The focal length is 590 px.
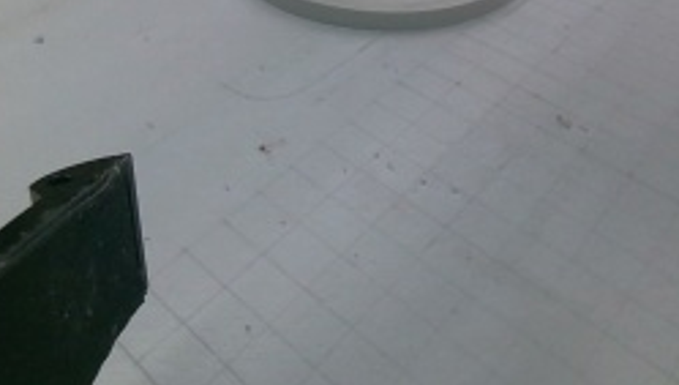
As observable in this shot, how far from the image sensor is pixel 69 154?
0.894 feet

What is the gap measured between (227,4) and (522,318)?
0.799ft

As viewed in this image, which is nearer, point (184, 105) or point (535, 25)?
point (184, 105)

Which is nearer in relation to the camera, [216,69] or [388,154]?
[388,154]

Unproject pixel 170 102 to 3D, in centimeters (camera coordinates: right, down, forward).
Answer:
(-8.3, -4.5, 29.4)

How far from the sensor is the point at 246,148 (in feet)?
0.900

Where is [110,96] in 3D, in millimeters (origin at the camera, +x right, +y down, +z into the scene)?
(-114, -48, 297)

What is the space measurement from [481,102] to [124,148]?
173 mm

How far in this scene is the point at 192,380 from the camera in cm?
20.7

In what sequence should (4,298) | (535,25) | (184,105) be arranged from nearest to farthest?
(4,298), (184,105), (535,25)

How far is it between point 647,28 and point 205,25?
258 mm

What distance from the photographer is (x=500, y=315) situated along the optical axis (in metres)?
0.221

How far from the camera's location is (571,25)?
0.335m

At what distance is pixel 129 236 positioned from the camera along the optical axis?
0.307 feet

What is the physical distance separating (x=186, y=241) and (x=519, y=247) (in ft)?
0.440

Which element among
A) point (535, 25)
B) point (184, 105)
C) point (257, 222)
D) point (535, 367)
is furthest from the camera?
point (535, 25)

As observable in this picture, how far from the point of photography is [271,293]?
0.227 metres

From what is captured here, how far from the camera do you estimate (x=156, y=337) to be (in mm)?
217

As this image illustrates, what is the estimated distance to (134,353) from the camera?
0.699ft

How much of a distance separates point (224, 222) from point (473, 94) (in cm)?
14.0

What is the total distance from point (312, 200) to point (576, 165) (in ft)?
0.400

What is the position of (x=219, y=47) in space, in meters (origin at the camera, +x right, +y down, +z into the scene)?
(-0.065, -0.079, 0.321)
